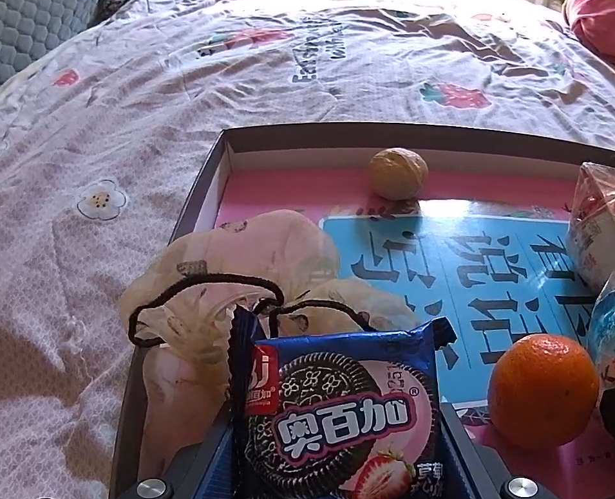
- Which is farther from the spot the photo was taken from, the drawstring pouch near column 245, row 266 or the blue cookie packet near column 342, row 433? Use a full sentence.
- From the camera's viewpoint, the farther of the drawstring pouch near column 245, row 266 and the blue cookie packet near column 342, row 433 is the drawstring pouch.
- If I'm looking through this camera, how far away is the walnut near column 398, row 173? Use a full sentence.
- In this image, the depth of the walnut near column 398, row 173 is roughly 8.3 inches.
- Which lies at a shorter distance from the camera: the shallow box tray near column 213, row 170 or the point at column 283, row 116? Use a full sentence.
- Out of the shallow box tray near column 213, row 170 and the point at column 283, row 116, closest to the camera is the shallow box tray near column 213, row 170.
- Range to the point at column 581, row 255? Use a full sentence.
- The estimated depth of the point at column 581, row 255 from the camera is 6.3 inches.
